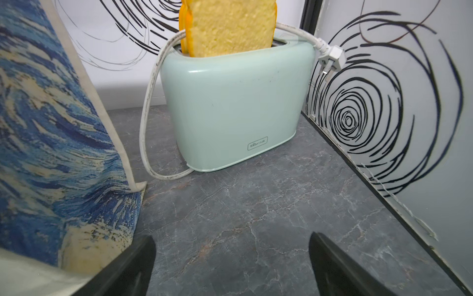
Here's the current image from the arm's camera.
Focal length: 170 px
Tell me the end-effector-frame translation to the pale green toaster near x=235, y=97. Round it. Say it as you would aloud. right: zero centimetres, up: five centimetres and forward: fourteen centimetres
